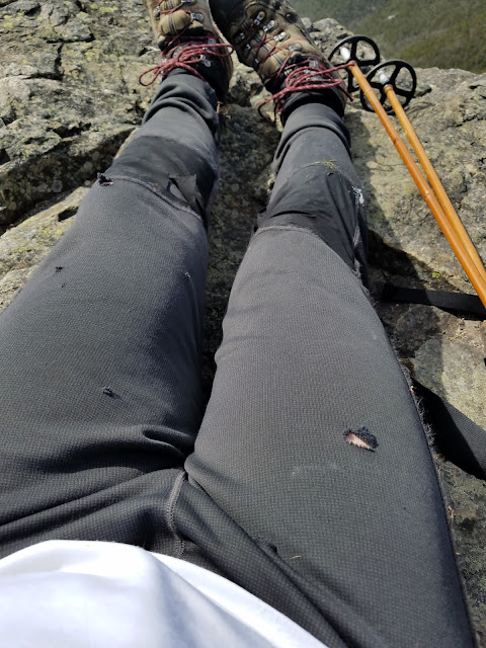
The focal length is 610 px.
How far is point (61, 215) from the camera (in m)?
0.851
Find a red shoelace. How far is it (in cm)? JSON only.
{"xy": [304, 82], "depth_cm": 95.9}
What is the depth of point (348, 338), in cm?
53.7
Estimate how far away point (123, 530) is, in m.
0.433
